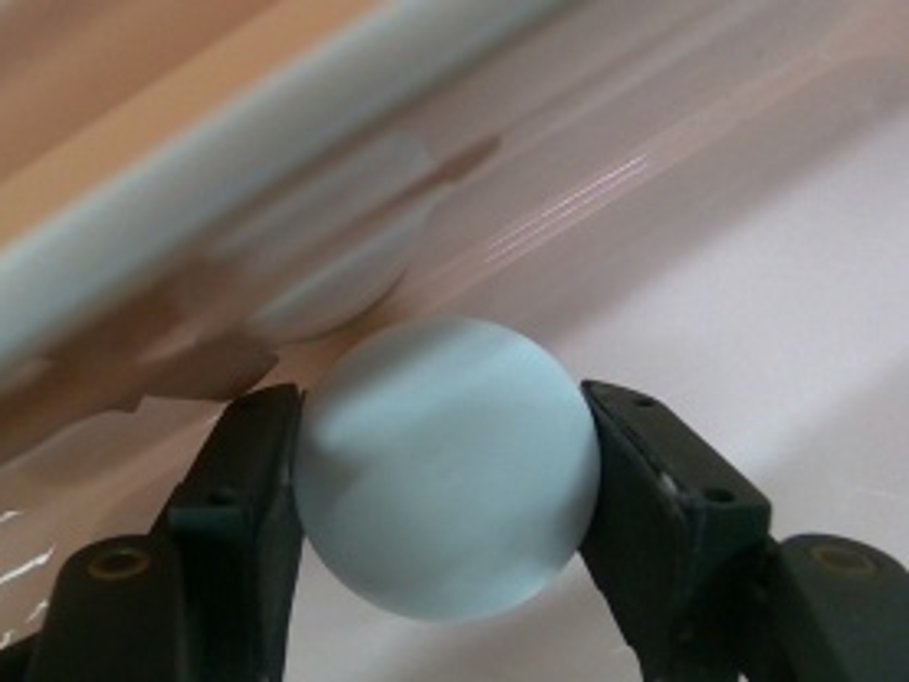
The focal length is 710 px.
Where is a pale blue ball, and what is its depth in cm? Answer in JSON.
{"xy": [447, 470], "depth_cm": 8.8}
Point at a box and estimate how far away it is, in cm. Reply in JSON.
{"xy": [825, 280], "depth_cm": 14.0}
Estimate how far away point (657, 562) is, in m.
0.075
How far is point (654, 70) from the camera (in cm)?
12.2
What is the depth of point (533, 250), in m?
0.140
